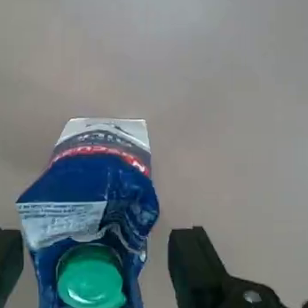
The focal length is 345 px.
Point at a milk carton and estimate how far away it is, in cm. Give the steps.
Position in the image: (96, 192)
Opposite edges: (20, 216), (156, 218)
Size in pixels = sqrt((156 - 20)**2 + (218 - 216)**2) = 136 px
True size ~ 5.7 cm
Distance = focal length * true size / size in pixels = 345 * 5.7 / 136 = 14.5 cm
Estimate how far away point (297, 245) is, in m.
0.361
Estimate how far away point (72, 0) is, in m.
0.317
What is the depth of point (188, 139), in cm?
34.0
